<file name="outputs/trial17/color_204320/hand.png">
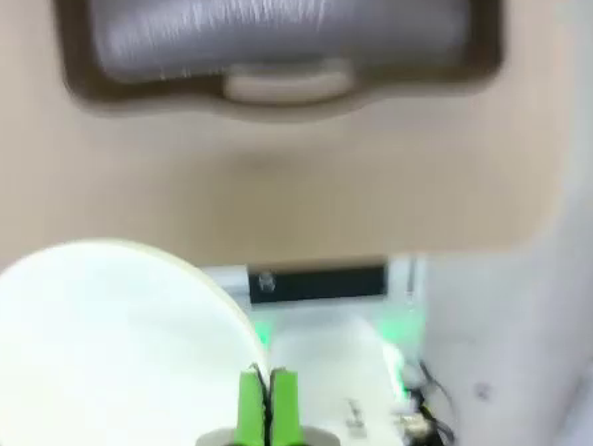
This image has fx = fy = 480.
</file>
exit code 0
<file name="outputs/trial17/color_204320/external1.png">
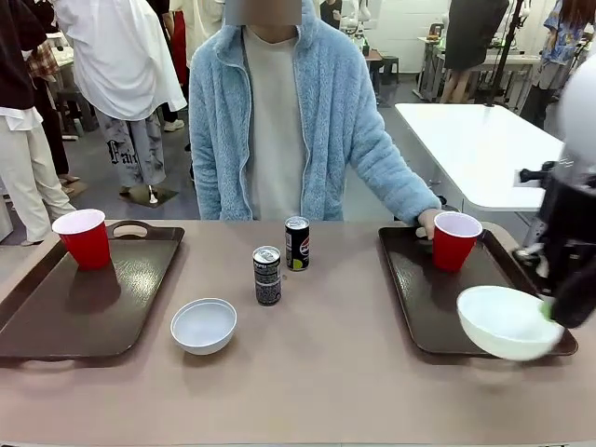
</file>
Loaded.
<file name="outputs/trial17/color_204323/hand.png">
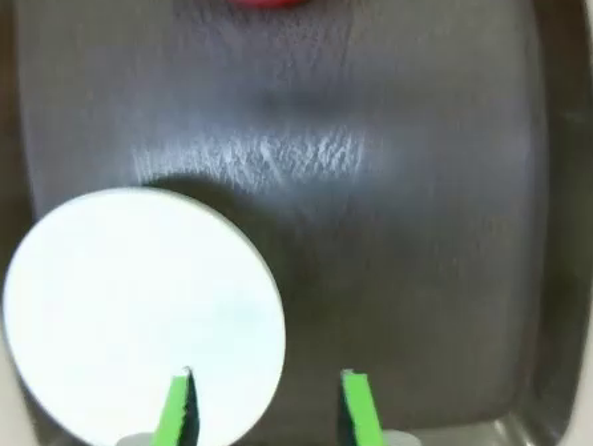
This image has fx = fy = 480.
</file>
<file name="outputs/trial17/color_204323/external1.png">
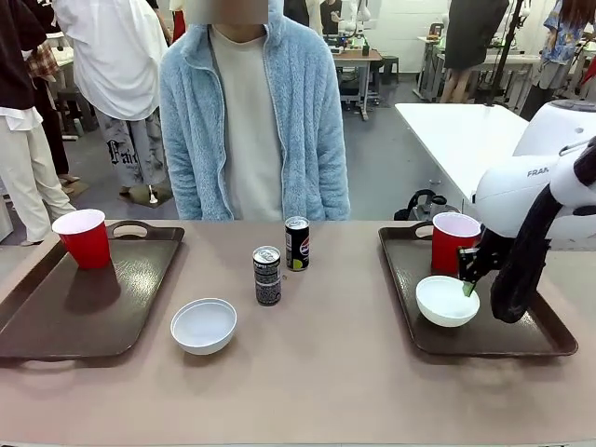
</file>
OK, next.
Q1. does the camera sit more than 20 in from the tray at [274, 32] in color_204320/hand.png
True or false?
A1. False

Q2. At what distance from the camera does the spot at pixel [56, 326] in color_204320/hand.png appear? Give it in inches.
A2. Approx. 6.1 in

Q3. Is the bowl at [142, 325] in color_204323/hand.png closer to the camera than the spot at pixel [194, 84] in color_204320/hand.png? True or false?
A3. True

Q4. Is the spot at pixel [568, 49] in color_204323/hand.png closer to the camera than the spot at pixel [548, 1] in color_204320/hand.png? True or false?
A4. True

